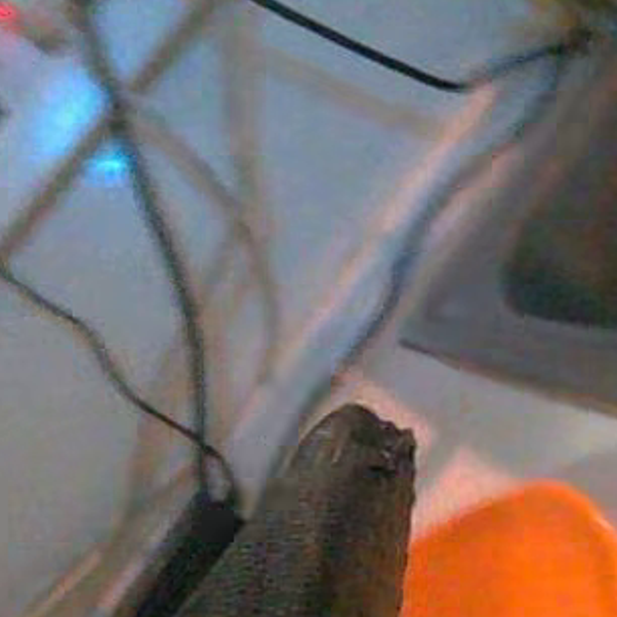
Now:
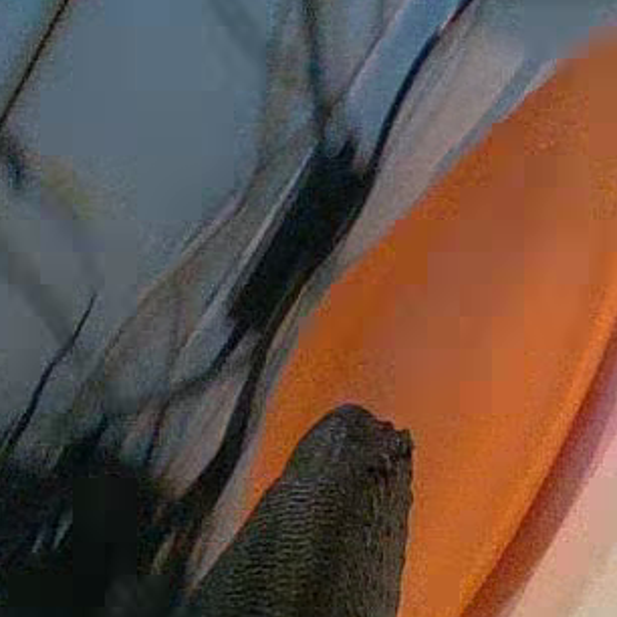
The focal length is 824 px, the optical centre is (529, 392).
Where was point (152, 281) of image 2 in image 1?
out of view
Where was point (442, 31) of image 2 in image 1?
[336, 374]
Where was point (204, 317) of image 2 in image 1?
out of view
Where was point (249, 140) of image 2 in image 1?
[118, 488]
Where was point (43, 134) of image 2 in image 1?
out of view
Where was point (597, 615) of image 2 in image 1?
out of view
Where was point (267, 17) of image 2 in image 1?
[150, 365]
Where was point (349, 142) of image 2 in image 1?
[233, 488]
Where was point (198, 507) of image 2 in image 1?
out of view
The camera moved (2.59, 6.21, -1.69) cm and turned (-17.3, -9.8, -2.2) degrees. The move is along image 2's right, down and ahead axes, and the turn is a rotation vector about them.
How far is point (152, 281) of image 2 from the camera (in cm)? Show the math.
In image 1: out of view, so can't triangulate
Depth ≈ 56.8 cm
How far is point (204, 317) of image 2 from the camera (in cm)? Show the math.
In image 1: out of view, so can't triangulate
Depth ≈ 58.6 cm
